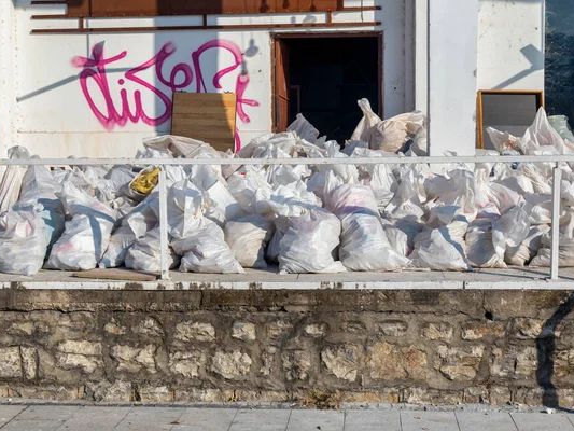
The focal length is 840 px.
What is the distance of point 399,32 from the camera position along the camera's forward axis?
9.89 meters

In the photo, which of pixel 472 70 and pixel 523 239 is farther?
pixel 472 70

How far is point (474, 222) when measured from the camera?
5.53 meters

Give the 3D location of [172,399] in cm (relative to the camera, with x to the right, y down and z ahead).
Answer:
(-68, 109, 494)

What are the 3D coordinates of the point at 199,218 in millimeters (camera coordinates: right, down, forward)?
(-555, 17, 5308)

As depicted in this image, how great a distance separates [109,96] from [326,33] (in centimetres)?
274

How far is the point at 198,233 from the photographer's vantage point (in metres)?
5.23

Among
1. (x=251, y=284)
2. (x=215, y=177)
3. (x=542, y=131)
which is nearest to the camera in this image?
(x=251, y=284)

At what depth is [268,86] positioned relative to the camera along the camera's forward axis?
1005 centimetres

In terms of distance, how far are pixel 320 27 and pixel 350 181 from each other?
447 centimetres

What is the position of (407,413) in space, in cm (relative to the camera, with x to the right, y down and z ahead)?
(68, 111, 470)

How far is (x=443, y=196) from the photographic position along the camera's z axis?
5747 millimetres

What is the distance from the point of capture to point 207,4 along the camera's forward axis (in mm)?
9969

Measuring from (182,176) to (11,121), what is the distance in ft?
16.5

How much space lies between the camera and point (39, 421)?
4.63m

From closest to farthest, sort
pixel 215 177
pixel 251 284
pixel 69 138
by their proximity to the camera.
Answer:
pixel 251 284
pixel 215 177
pixel 69 138

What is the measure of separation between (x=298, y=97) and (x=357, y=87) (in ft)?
3.49

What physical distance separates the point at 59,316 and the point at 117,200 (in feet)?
4.63

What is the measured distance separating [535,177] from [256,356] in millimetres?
2880

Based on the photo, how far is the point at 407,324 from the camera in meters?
4.79

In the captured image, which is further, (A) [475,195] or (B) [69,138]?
(B) [69,138]

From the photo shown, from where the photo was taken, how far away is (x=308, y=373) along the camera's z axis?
4861 mm

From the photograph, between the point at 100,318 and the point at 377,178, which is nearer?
the point at 100,318
